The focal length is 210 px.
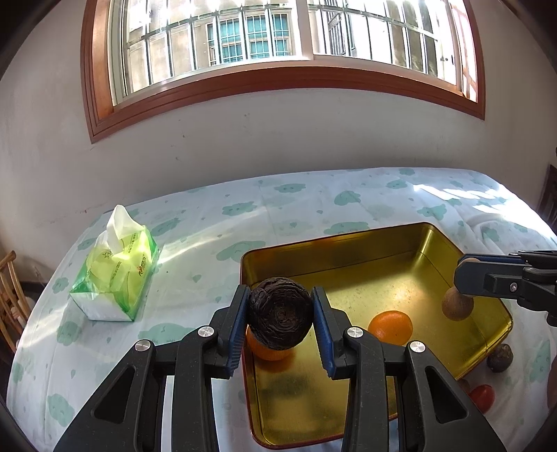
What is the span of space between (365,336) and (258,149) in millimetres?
590

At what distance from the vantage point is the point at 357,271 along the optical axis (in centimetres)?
24.1

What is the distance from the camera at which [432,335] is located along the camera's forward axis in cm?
15.6

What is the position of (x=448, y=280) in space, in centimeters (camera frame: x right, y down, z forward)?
(20.6, 5.4, 19.7)

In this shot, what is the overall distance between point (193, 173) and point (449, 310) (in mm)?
671

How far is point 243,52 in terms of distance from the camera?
0.560m

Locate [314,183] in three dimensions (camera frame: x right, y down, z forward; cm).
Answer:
(7.7, -11.4, 45.6)

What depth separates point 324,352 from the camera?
0.257ft

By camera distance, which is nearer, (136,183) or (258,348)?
(258,348)

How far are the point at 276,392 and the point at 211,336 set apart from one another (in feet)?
0.360

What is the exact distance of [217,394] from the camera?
0.451 feet

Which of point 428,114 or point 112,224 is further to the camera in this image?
point 428,114

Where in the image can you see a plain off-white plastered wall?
[279, 139]

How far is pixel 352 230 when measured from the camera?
0.309 metres

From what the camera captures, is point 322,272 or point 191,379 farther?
point 322,272

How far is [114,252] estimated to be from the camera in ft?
0.671

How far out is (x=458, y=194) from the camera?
0.389 metres

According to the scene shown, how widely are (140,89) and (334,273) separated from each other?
85.7 cm
